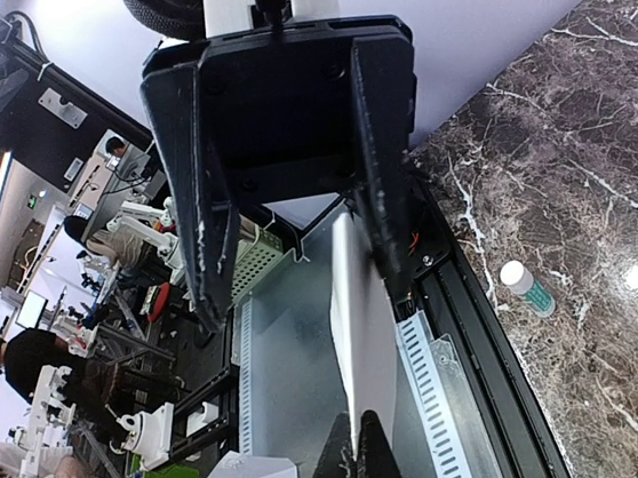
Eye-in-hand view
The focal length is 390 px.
Question: Is the bottle at (517, 278) inside 200 mm of the manipulator's finger tips? Write 1 for yes and 0 for no.
Answer: 0

